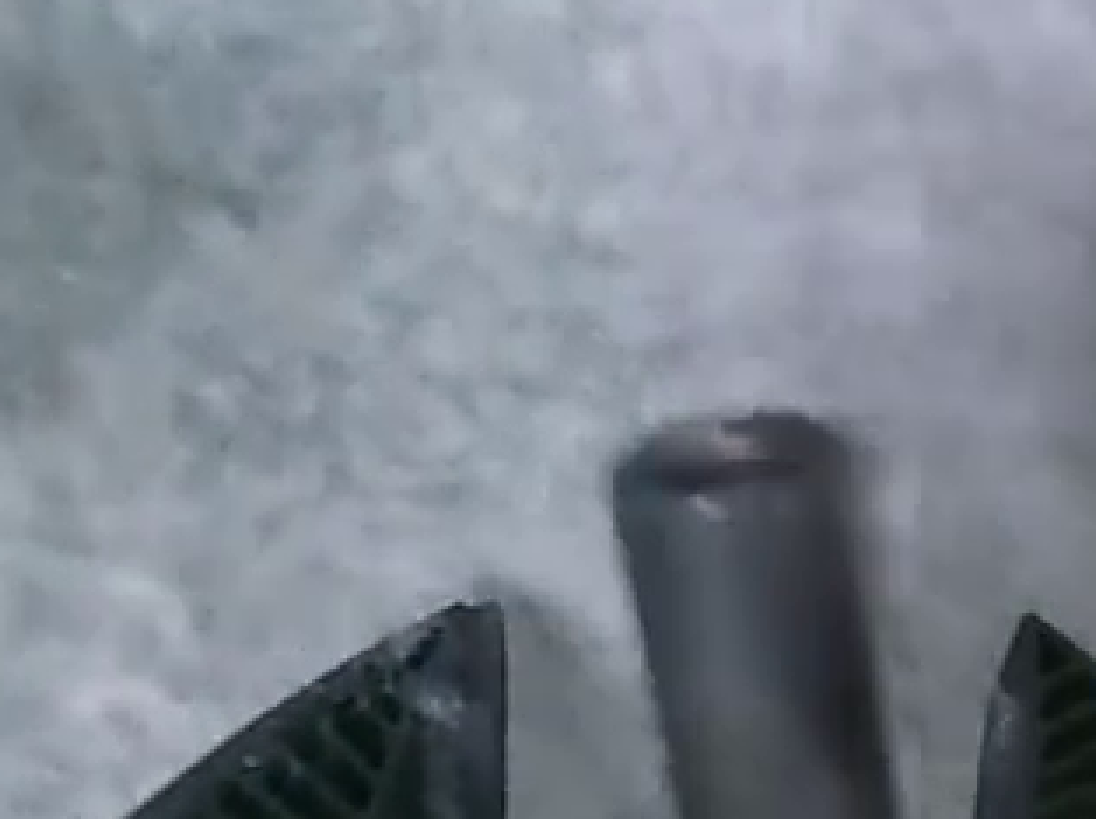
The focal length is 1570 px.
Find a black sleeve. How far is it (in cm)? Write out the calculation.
Pixel: (740, 642)
Edge pixels: (648, 669), (873, 637)
Size in pixels = √((873 − 648)² + (669 − 637)²) = 227 px
Real size ≈ 1.9 cm
Depth = focal length × real size ÷ size in pixels = 1570 × 1.9 ÷ 227 = 13.1 cm
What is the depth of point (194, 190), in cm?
11.4
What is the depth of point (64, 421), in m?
0.12
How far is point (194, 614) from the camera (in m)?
0.12
